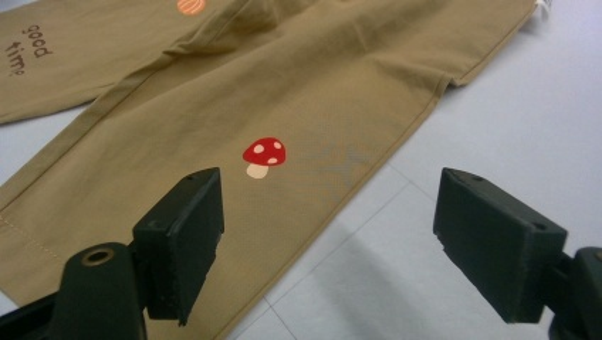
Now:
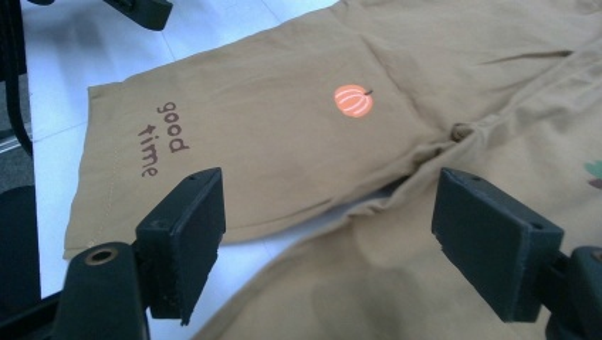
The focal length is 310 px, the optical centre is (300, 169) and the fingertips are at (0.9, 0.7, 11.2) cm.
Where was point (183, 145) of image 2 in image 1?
[47, 51]
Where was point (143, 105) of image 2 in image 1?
[10, 30]
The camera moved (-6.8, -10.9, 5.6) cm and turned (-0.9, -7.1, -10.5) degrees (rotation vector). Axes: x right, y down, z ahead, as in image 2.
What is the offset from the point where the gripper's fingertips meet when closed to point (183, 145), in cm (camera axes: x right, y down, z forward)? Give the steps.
Same point in image 1: (47, 51)
Lens distortion: small
Without the rotation = (47, 51) rotated by (0.9, 7.1, 10.5) degrees = (127, 18)
Shift in y = 18 − 145 = -127 px
Pixels from centre = 18 − 169 = -151 px
Depth = (focal length × move down − pixels from centre × move ahead) / shift = (310 × (-10.9) − (-151) × 5.6) / (-127) = (-3379 − (-845.6)) / (-127) = -2533.4 / (-127) = 19.9 cm
Right of the camera = (x − centre x) × depth / focal length = (183 − 300) × 19.9 / 310 = -7.5 cm
Down from the camera = (y − centre y) × depth / focal length = (145 − 169) × 19.9 / 310 = -1.5 cm
Offset = (right, down, depth) − fingertips = (-7.5, -1.5, 19.9) − (0.9, 0.7, 11.2) = (-8.4, -2.2, 8.7) cm
Would the fingertips close on that exact spot? no
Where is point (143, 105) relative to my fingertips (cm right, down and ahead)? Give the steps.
Same point in image 1: (10, 30)
Lens distortion: small
Without the rotation = (10, 30) rotated by (0.9, 7.1, 10.5) degrees = (100, -6)
Shift in y = -6 − 105 = -111 px
Pixels from centre = -6 − 169 = -175 px
Depth = (focal length × move down − pixels from centre × move ahead) / shift = (310 × (-10.9) − (-175) × 5.6) / (-111) = (-3379 − (-980)) / (-111) = -2399 / (-111) = 21.6 cm
Right of the camera = (x − centre x) × depth / focal length = (143 − 300) × 21.6 / 310 = -10.9 cm
Down from the camera = (y − centre y) × depth / focal length = (105 − 169) × 21.6 / 310 = -4.5 cm
Offset = (right, down, depth) − fingertips = (-10.9, -4.5, 21.6) − (0.9, 0.7, 11.2) = (-11.8, -5.2, 10.4) cm
Would the fingertips close on that exact spot? no
